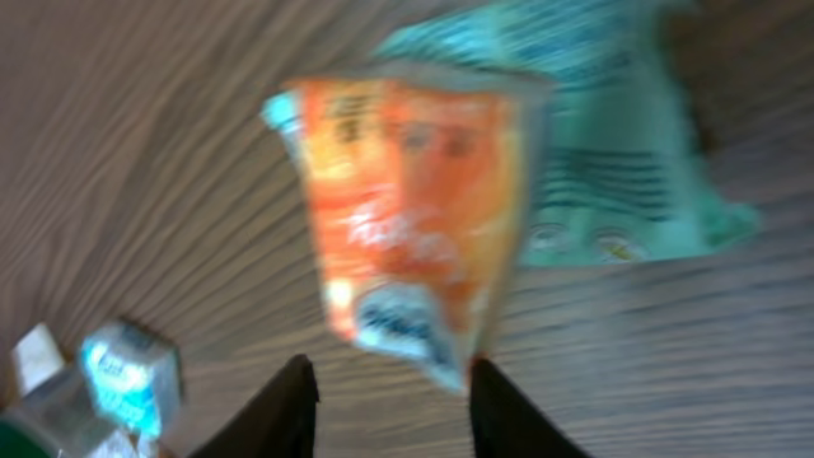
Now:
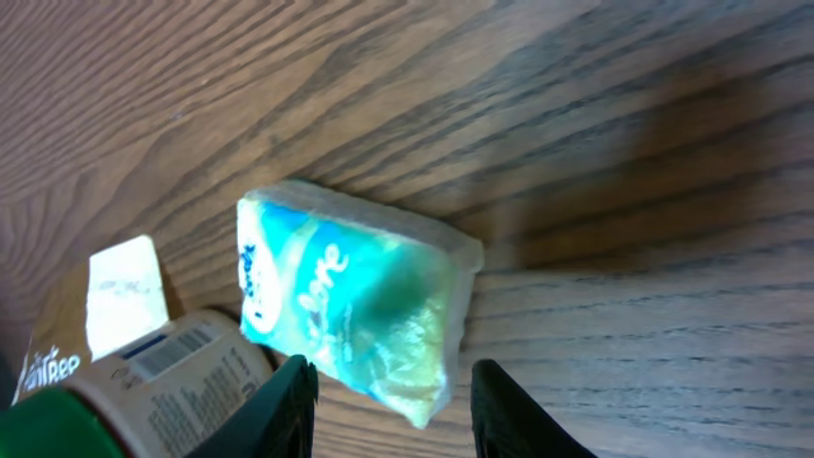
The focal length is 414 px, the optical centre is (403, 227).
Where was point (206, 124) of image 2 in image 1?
[31, 269]
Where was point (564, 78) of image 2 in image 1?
[116, 241]
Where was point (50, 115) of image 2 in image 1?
out of view
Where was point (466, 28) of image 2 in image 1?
[83, 226]
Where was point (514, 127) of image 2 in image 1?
[117, 259]
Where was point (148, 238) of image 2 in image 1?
[42, 324]
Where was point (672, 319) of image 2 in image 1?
[196, 317]
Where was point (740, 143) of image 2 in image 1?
[165, 256]
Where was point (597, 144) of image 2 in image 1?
[138, 261]
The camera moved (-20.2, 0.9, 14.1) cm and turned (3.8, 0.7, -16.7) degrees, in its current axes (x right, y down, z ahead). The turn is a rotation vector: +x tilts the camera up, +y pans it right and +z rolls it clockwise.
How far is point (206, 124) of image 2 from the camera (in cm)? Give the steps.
Match in image 1: (31, 269)
Lens distortion: small
Corrected for the turn = (31, 269) rotated by (-3.8, -0.7, 16.7) degrees = (21, 186)
Shift in x = 21 - 206 = -185 px
Pixels from centre = 21 - 403 = -382 px
Depth = (focal length · move right - pixels from centre · move ahead) / shift = (414 · (-20.2) - (-382) · 14.1) / (-185) = (-8362.8 - (-5386.2)) / (-185) = -2976.6 / (-185) = 16.1 cm
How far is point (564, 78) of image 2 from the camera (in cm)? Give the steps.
Match in image 1: (116, 241)
Lens distortion: small
Corrected for the turn = (116, 241) rotated by (-3.8, -0.7, 16.7) degrees = (113, 184)
Shift in x = 113 - 564 = -451 px
Pixels from centre = 113 - 403 = -290 px
Depth = (focal length · move right - pixels from centre · move ahead) / shift = (414 · (-20.2) - (-290) · 14.1) / (-451) = (-8362.8 - (-4089)) / (-451) = -4273.8 / (-451) = 9.5 cm
